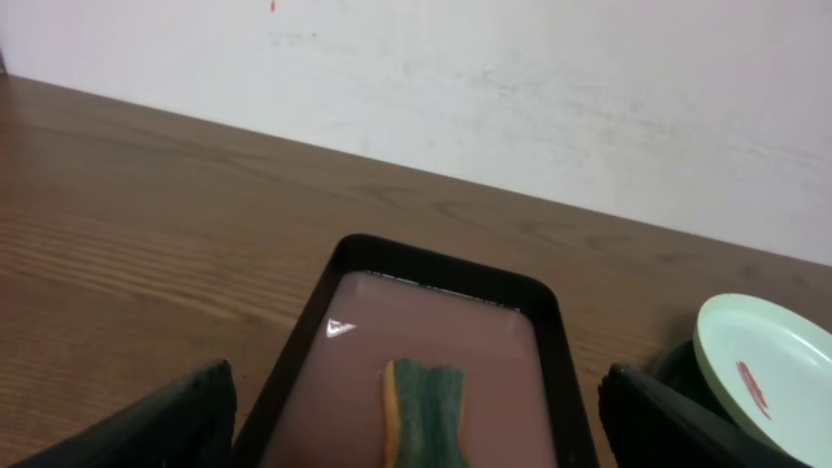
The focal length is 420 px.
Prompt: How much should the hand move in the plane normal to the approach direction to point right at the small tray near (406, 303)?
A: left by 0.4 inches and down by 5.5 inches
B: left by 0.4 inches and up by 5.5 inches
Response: A: left by 0.4 inches and down by 5.5 inches

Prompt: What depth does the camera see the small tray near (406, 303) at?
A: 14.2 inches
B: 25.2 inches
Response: A: 14.2 inches

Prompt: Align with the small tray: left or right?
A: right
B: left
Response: B: left

